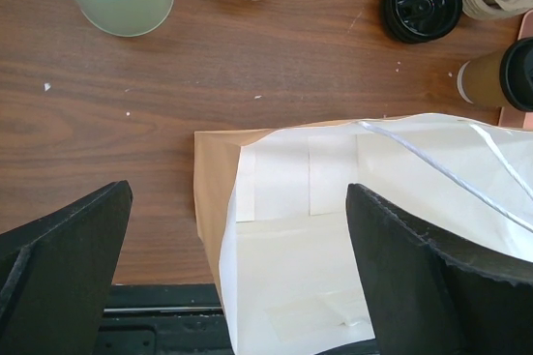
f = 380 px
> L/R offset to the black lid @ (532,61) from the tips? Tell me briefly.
32.3 centimetres to the right, approximately.
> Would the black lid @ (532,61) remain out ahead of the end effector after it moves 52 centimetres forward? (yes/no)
no
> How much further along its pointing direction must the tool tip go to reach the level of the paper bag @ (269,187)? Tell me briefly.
Around 17.6 centimetres forward.
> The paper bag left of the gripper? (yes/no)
no
